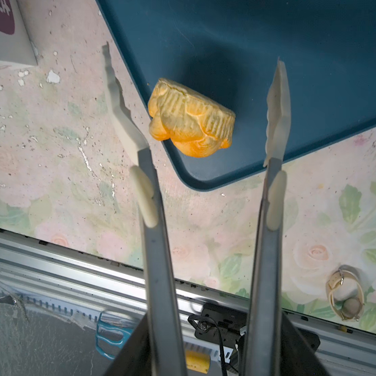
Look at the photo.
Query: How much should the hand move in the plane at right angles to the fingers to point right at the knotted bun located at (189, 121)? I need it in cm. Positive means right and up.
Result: [-1.6, 4.9]
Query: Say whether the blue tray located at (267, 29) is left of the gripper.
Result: no
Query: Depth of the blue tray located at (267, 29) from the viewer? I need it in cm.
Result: 23.4
